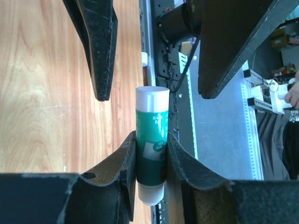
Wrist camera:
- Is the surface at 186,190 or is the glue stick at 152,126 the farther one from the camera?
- the glue stick at 152,126
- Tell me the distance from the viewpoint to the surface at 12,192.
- approximately 3.2 centimetres
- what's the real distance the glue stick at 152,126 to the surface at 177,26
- approximately 31.1 centimetres
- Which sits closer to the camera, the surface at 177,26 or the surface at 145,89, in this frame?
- the surface at 145,89
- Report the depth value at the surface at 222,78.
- approximately 11.3 centimetres
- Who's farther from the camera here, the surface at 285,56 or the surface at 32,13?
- the surface at 285,56
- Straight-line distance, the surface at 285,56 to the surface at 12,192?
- approximately 619.4 centimetres
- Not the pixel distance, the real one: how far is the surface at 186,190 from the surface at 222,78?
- approximately 7.4 centimetres
